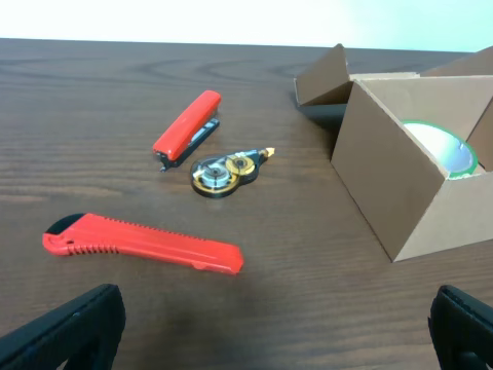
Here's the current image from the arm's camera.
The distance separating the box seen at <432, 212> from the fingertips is 185 mm.
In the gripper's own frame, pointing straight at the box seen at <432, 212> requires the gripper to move down.
